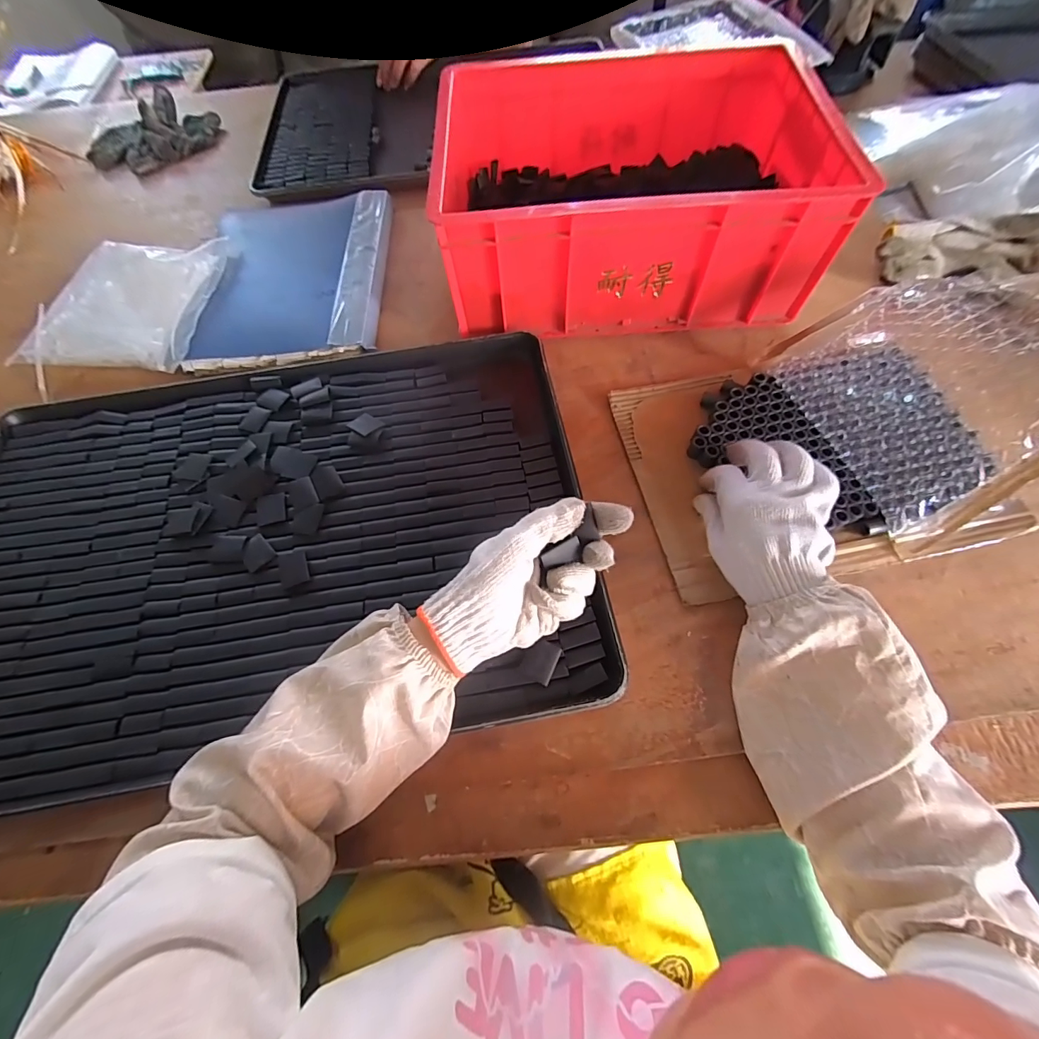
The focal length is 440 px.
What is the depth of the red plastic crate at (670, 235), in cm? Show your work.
Endpoints: (426, 204), (881, 176)
Real size: about 52.2 cm
Size in the image = sqrt((881 - 426)^2 + (204 - 176)^2) = 456 px
Depth = focal length * real size / size in the image = 440 * 52.2 / 456 = 50.4 cm
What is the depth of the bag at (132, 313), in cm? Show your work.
Endpoints: (9, 362), (226, 241)
Real size: about 31.4 cm
Size in the image = sqrt((226 - 9)^2 + (362 - 241)^2) = 248 px
Depth = focal length * real size / size in the image = 440 * 31.4 / 248 = 55.7 cm
